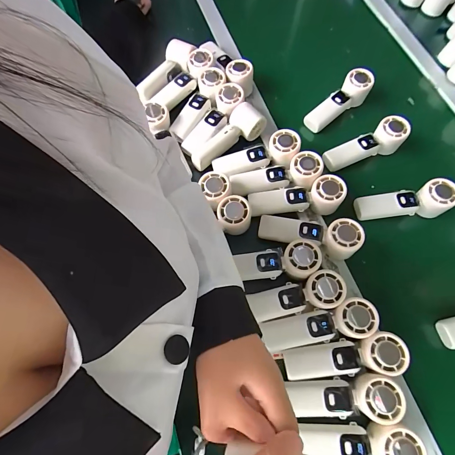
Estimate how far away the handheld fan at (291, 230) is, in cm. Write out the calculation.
Opposite edges: (258, 236), (364, 240)
True size ≈ 18.4 cm
Size in the image = √((364 - 258)² + (240 - 236)²) = 106 px
Focal length ≈ 290 px
Distance from the camera = focal length × true size / size in the image = 290 × 18.4 / 106 = 50.3 cm
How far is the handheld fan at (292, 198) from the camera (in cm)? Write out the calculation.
Opposite edges: (251, 214), (347, 189)
True size ≈ 17.9 cm
Size in the image = √((347 - 251)² + (214 - 189)²) = 99 px
Distance from the camera = focal length × true size / size in the image = 290 × 17.9 / 99 = 52.4 cm
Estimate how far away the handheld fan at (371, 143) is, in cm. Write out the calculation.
Opposite edges: (328, 169), (410, 123)
True size ≈ 18.6 cm
Size in the image = √((410 - 328)² + (169 - 123)²) = 94 px
Distance from the camera = focal length × true size / size in the image = 290 × 18.6 / 94 = 57.4 cm
